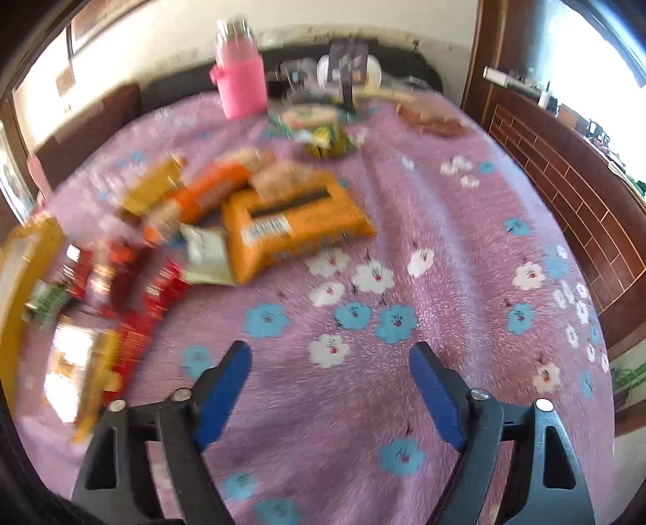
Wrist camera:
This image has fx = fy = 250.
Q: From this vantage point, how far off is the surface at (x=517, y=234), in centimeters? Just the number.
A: 16.2
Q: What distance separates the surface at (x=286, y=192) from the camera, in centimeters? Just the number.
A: 16.6
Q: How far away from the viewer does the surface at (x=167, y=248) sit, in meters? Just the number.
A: 0.172
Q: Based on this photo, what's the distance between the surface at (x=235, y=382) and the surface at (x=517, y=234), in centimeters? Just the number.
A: 22.2
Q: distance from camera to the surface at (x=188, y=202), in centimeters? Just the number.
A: 16.3
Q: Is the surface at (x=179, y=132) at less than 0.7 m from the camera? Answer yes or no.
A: yes
